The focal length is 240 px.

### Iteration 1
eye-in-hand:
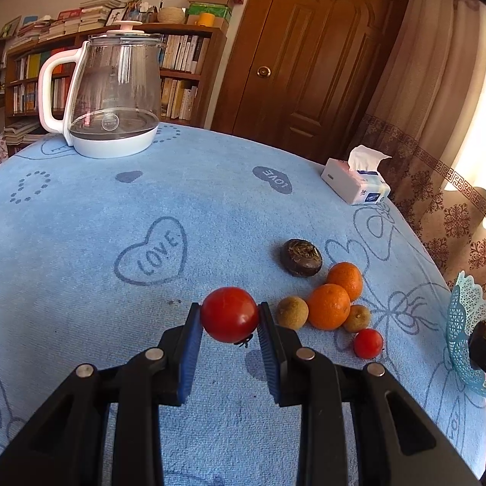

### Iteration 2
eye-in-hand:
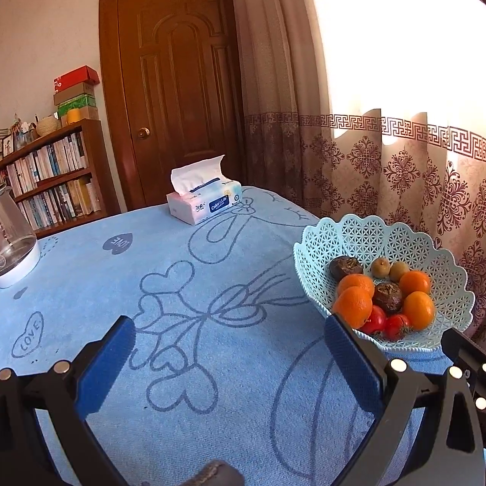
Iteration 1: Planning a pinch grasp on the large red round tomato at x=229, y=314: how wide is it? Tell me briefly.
The estimated width of the large red round tomato at x=229, y=314 is 0.028 meters.
